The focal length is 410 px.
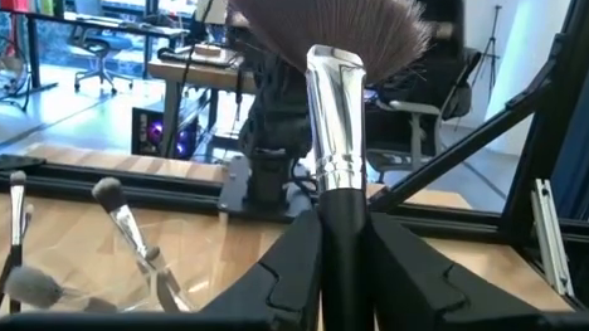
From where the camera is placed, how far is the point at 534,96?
20.29 inches

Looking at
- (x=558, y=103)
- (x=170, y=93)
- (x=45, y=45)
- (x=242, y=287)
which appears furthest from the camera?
(x=45, y=45)

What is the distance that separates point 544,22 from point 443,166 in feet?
11.88

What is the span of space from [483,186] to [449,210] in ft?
9.59

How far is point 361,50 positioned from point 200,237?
423 millimetres

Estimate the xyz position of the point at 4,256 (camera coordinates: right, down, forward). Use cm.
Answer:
(-29.2, 9.1, 41.9)

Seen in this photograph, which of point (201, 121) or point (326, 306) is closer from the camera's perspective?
point (326, 306)

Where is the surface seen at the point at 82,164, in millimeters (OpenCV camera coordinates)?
(-326, -2, 637)

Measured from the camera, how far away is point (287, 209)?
1.804 feet

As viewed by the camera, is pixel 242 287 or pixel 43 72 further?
pixel 43 72

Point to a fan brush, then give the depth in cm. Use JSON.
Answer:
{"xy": [325, 24], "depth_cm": 12.0}

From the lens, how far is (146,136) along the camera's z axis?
230.7 centimetres

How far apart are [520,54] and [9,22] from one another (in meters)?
4.70

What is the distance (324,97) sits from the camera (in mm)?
112

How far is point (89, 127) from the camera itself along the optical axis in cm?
327.7

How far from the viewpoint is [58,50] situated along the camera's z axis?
3876mm

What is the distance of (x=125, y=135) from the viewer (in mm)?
3190

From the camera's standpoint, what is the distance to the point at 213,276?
43.4cm
